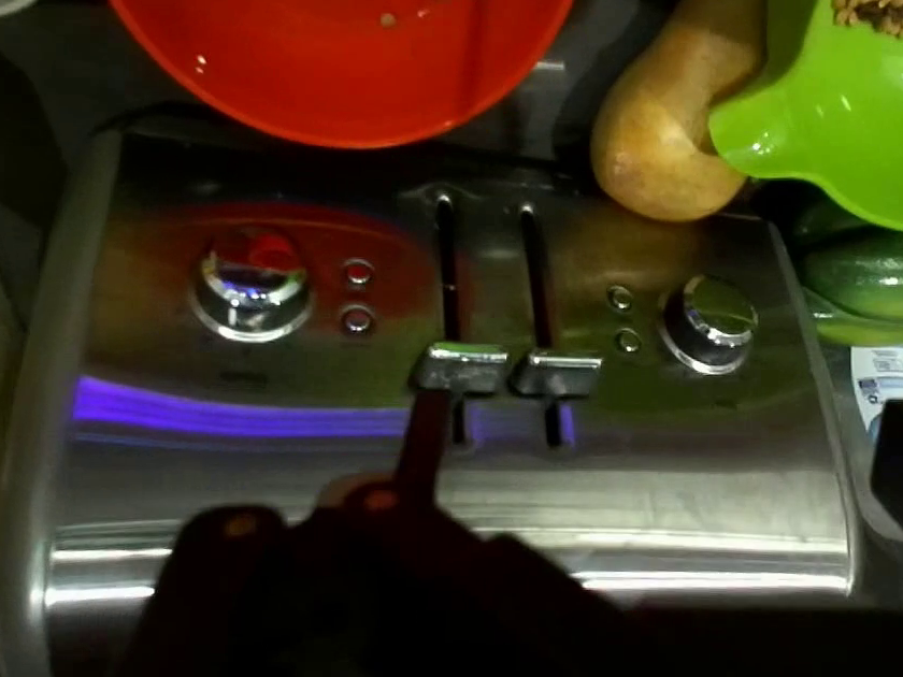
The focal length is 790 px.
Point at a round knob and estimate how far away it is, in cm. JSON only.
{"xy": [708, 313], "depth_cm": 28.8}
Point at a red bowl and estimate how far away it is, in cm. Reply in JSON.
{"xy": [264, 28], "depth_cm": 26.6}
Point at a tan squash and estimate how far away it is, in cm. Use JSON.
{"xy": [661, 170], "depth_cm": 28.5}
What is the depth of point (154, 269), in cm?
24.9
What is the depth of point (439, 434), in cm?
13.8
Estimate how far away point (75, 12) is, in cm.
27.3
